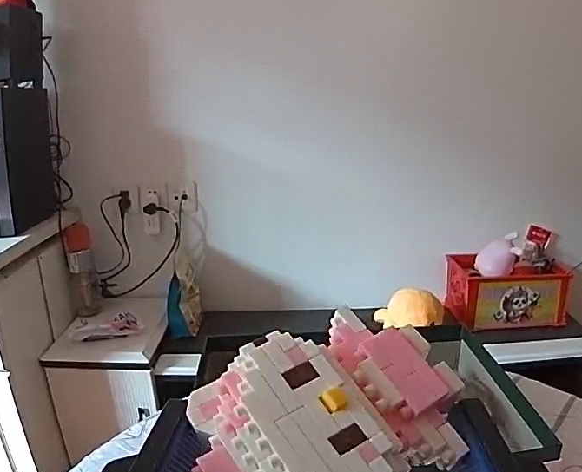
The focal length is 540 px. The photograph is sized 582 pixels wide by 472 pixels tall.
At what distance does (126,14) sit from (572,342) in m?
1.506

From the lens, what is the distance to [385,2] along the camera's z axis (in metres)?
1.367

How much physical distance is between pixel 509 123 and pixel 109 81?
1.141 meters

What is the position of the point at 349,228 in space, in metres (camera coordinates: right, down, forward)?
(0.164, -0.021, 1.496)

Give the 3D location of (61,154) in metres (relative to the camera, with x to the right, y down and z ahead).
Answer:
(-0.666, -0.244, 1.441)

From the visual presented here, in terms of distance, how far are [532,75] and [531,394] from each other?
1.209 meters

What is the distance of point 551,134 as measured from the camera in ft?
4.727

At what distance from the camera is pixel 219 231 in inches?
58.85

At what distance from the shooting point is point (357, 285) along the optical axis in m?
1.531

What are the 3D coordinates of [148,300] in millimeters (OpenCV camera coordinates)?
(-404, 179, 1474)

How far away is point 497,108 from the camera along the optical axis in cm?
142.7

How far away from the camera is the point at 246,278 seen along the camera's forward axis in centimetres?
152.4

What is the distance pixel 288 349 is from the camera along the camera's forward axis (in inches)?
3.63

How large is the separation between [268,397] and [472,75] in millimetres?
1501

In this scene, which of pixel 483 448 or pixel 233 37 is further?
pixel 233 37

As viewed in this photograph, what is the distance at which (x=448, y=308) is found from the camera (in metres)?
1.491

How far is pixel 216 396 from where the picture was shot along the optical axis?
0.096 m

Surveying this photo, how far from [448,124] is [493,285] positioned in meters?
0.468

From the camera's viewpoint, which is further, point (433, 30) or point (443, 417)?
point (433, 30)

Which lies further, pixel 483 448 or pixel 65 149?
pixel 65 149

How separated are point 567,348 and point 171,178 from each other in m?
1.157
